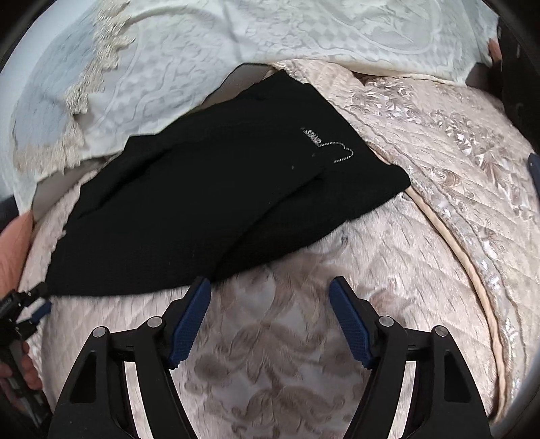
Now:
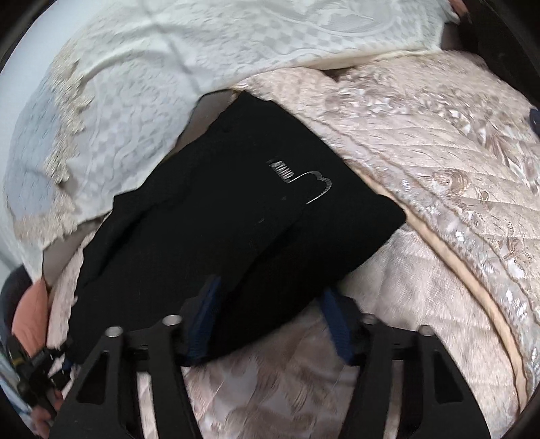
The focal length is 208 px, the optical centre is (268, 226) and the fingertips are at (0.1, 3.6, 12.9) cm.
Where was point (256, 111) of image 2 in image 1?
[292, 89]
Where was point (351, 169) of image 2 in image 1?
[369, 148]
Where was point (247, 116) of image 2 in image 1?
[282, 91]
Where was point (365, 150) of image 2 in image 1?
[382, 139]
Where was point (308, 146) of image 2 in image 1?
[336, 125]
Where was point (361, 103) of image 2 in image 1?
[384, 107]
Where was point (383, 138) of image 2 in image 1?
[397, 135]
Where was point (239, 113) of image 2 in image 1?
[275, 87]
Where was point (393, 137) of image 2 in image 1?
[406, 137]
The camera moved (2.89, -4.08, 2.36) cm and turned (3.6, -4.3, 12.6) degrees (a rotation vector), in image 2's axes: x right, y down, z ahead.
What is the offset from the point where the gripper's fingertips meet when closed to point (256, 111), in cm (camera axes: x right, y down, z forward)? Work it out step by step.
Same point in image 1: (292, 89)
Lens distortion: large, but it has little effect on this depth
With the camera's turn undone = (292, 89) rotated by (-3.6, 4.3, -12.6) degrees = (278, 103)
Parallax in x = 278 - 256 = 22 px
Pixels from centre = 278 - 268 = 10 px
Depth = (focal length * move right - pixels from centre * move ahead) / parallax = (208 * 2.89 - 10 * 2.36) / 22 = (601.12 - 23.6) / 22 = 577.52 / 22 = 26.3 cm
Right of the camera: about -1.7 cm
Down from the camera: about -16.3 cm
Offset = (right, down, depth) - fingertips = (-1.7, -16.3, 26.3) - (0.1, 3.6, 12.9) = (-1.8, -19.9, 13.4) cm
Is that point where the fingertips would close? no
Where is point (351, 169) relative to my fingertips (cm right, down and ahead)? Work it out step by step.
Same point in image 1: (369, 148)
Lens distortion: too large to triangulate
Estimated depth: about 14.8 cm
Right of the camera: about 6.4 cm
Down from the camera: about -4.4 cm
Offset = (right, down, depth) - fingertips = (6.4, -4.4, 14.8) - (0.1, 3.6, 12.9) = (6.3, -8.0, 1.9) cm
Is that point where the fingertips would close? no
